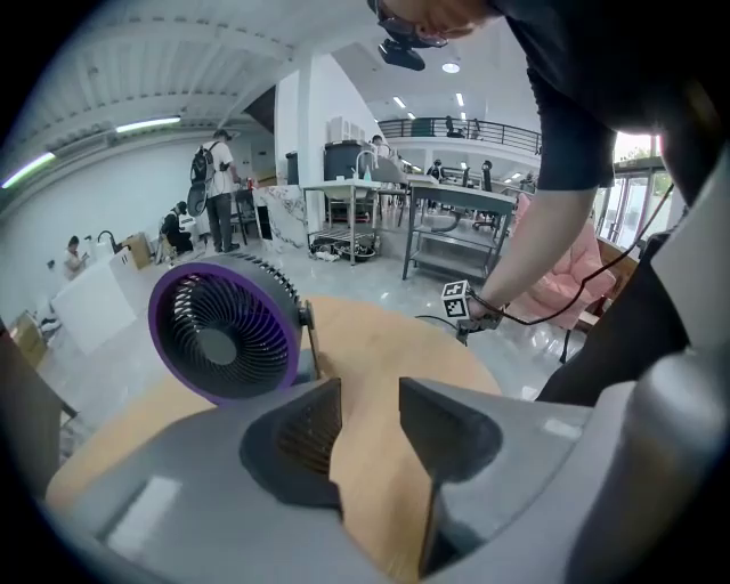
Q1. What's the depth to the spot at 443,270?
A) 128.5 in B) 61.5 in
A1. B

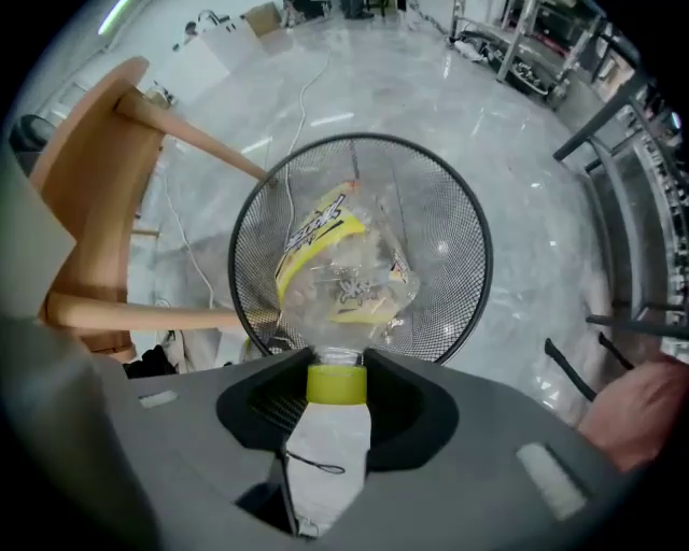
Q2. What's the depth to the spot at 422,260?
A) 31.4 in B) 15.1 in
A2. B

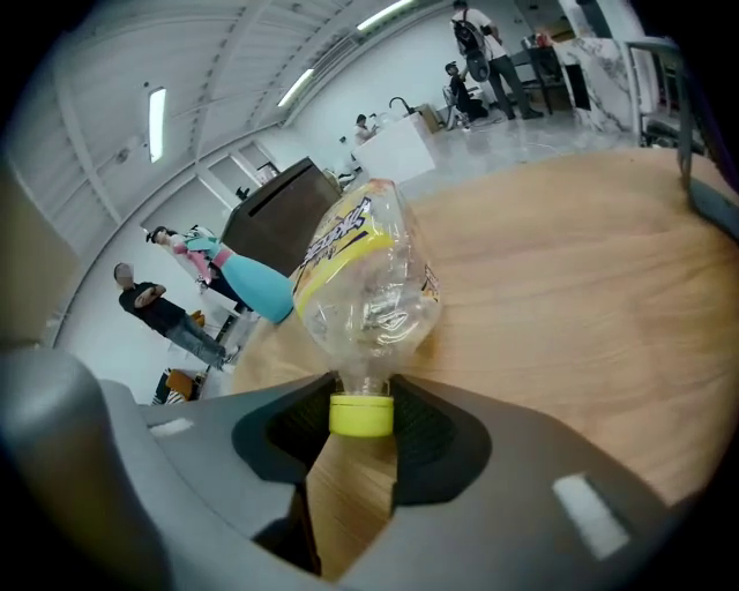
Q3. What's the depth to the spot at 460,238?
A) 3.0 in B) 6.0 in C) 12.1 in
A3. B

